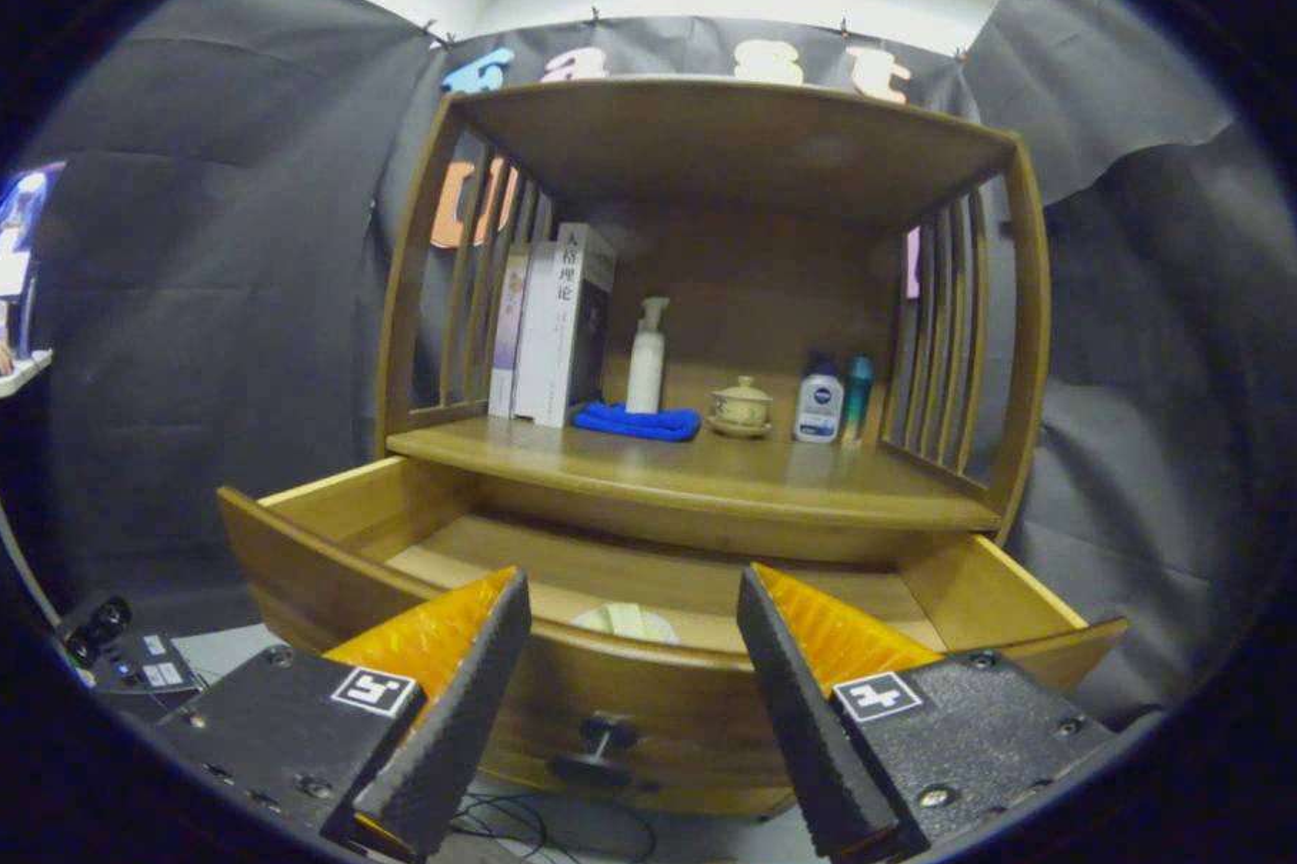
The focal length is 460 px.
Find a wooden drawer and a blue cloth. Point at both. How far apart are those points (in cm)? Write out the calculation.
Wooden drawer: at (366, 540), depth ≈ 31.2 cm
Blue cloth: at (670, 426), depth ≈ 52.4 cm
Difference across the image ≈ 27.9 cm
Depth difference = 52.4 - 31.2 = 21.2 cm
Straight-line distance = sqrt(difference across the image^2 + depth difference^2) = sqrt(27.9^2 + 21.2^2) = 35.0 cm
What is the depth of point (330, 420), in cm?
102.4
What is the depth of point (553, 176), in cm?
56.7
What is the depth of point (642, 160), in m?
0.50
